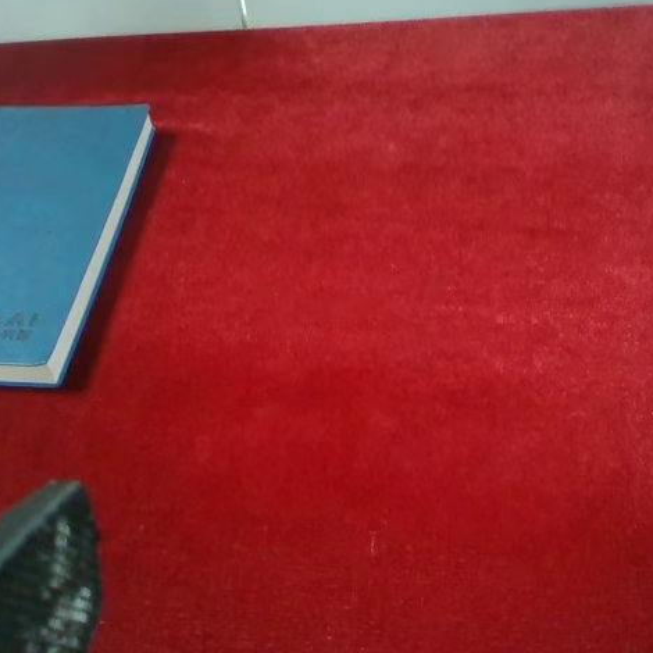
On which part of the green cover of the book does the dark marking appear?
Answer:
The cover is blue rather than green, and the dark marking is near its lower edge.
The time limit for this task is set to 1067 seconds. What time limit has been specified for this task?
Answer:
1067 seconds
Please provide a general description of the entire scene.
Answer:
A blue book with pale page edges lies on a red, fabric-like surface and is cut off by the left edge of the view. A dark, blurred object with a textured face occupies the lower left corner, and a pale strip runs along the top. The remainder of the red surface is clear.
Is the blue notebook at (29, 236) leftward or rightward of the gripper? Format: JSON
Answer:
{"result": "left"}
How much reach is still needed along the approach axis to get level with the blue notebook at (29, 236) in cm? Format: JSON
Answer:
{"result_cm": 36}
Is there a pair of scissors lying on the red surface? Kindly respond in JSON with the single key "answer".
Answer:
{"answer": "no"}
